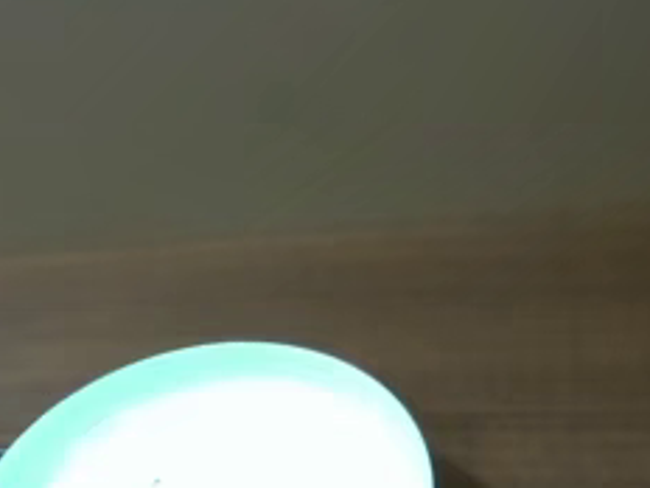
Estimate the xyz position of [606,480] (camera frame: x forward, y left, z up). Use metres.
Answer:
(0.374, -0.112, -0.095)

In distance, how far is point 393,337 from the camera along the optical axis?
495mm

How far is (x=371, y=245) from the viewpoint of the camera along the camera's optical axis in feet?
1.984

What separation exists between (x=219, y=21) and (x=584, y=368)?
12.09 inches

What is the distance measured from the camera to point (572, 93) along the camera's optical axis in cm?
58.1

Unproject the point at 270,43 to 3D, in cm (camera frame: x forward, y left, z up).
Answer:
(58.3, 3.6, 12.8)

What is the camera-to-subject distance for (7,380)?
1.661 ft

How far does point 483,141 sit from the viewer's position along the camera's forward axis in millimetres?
598

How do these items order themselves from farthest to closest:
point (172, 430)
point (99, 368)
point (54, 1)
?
point (54, 1)
point (99, 368)
point (172, 430)

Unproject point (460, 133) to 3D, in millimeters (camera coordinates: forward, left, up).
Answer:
(598, -85, 71)

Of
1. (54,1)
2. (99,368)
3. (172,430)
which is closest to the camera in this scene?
(172,430)

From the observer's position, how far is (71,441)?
388mm

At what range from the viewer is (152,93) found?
1.987 ft

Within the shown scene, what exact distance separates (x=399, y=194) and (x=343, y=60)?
3.90 inches

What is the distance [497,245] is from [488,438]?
0.196 meters

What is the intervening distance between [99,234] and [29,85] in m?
0.118

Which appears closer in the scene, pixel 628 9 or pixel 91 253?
pixel 628 9

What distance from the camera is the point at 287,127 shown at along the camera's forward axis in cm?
60.7

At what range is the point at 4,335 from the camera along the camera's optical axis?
1.831 feet

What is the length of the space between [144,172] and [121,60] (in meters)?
0.080

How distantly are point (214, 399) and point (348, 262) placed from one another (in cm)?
20.1

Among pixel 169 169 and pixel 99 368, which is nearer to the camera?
pixel 99 368

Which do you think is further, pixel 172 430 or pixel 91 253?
pixel 91 253
